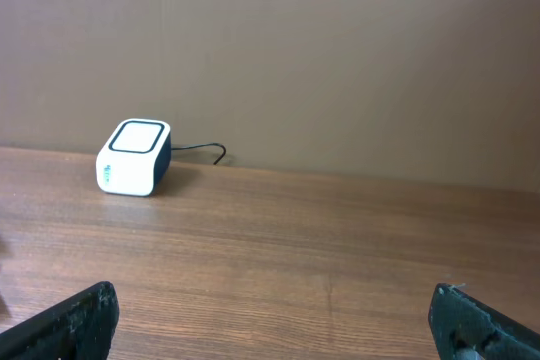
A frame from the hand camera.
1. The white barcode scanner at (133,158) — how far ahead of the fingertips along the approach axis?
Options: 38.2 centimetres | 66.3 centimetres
38.2 centimetres
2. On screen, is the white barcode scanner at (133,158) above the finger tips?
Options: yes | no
yes
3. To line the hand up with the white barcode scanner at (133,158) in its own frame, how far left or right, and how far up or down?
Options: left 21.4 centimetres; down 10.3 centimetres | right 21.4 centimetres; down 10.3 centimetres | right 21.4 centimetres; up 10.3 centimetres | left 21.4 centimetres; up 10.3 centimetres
left 21.4 centimetres; down 10.3 centimetres
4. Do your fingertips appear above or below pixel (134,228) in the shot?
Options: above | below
below
